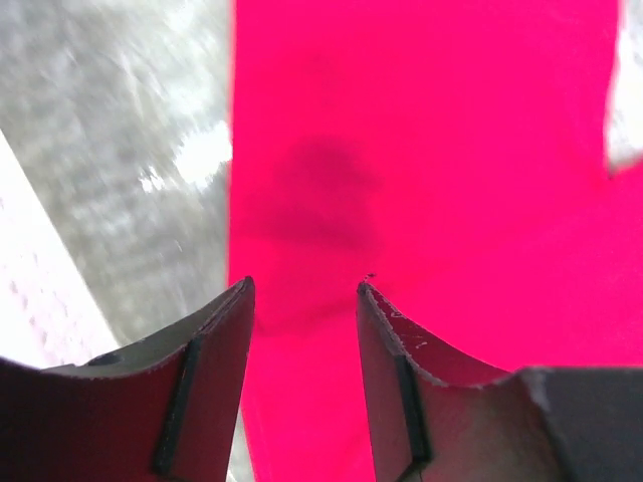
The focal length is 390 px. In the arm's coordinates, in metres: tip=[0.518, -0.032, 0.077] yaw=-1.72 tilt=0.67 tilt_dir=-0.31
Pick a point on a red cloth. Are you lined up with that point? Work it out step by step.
Red cloth: pixel (418, 140)
Where the gripper would land, going straight down: (296, 255)
Gap right in the image ≈ 0.059 m
Gap up in the image ≈ 0.058 m
Image right, in the arm's axes = (cos(yaw), sin(yaw)) = (cos(-1.72), sin(-1.72)) = (-0.149, -0.989)
Image up, in the arm's axes = (-sin(yaw), cos(yaw)) = (0.989, -0.149)
Move = gap right × image right + gap up × image up = 0.059 × (-0.149, -0.989) + 0.058 × (0.989, -0.149) = (0.049, -0.067) m
Target = tip + move = (0.518, -0.032) + (0.049, -0.067) = (0.567, -0.099) m
Length of the move = √(0.049² + (-0.067)²) = 0.083 m
Lined up (within 0.02 m)? 0.083 ≥ 0.02, so no
